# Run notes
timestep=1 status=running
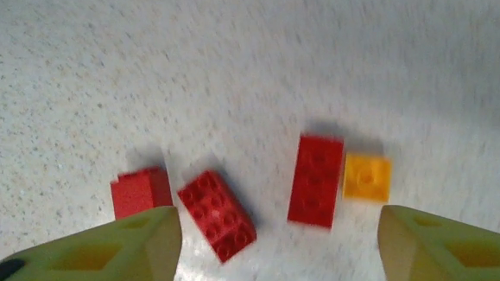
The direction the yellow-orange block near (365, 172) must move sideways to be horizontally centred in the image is left.
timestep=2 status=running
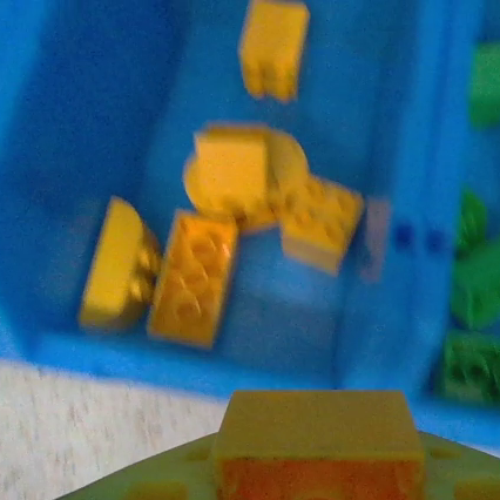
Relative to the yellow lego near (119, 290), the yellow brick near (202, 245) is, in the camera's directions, 3.6 centimeters right, 2.3 centimeters up and 1.7 centimeters forward.
